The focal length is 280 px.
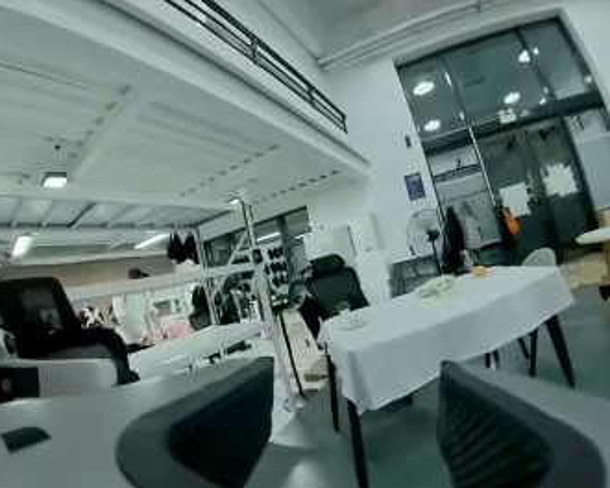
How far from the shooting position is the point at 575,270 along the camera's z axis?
108.10 inches

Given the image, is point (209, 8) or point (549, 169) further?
point (549, 169)

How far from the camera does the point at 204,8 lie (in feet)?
7.269

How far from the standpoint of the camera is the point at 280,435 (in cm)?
166.5

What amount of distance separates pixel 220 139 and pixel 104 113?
126.6 cm

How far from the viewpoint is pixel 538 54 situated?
329.5 cm

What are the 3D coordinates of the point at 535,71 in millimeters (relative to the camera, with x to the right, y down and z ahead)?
(3965, -3071, 3376)

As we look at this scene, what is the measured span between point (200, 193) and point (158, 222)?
2.423 m

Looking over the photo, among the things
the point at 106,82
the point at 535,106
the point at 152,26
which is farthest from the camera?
the point at 535,106

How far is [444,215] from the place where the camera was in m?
4.173

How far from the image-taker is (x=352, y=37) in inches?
177.67

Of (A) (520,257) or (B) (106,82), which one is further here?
(A) (520,257)

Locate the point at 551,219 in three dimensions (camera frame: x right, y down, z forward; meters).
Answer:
(3.950, -0.366, 3.445)

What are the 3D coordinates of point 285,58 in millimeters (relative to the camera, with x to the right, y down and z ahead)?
(-370, -2809, 3776)

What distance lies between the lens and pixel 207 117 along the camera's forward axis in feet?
7.911

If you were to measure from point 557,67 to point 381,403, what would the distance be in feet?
19.559

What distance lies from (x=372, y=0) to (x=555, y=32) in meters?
3.556

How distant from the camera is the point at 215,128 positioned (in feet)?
9.044

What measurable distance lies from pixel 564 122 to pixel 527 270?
4280 millimetres

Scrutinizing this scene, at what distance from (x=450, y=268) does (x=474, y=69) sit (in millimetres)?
3696

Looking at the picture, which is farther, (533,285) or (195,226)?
(195,226)

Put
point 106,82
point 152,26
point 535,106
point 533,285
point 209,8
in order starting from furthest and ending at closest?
point 535,106 > point 209,8 > point 106,82 > point 152,26 > point 533,285

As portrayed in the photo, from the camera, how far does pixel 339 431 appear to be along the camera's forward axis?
5.023ft
